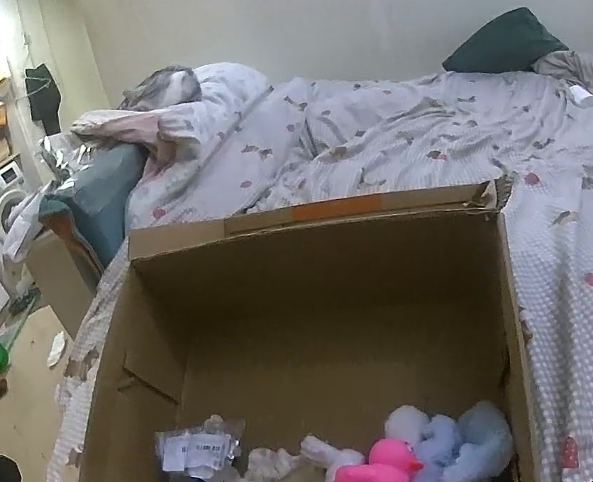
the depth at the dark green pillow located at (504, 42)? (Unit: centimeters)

Roughly 131.9 centimeters

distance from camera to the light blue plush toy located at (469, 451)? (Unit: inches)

Roughly 8.4 inches

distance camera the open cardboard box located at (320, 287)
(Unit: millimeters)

Roughly 347 millimeters

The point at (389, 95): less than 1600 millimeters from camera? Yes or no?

Yes

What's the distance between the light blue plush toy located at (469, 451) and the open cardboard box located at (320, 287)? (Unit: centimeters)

Roughly 17.5 centimeters

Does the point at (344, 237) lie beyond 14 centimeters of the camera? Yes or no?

Yes

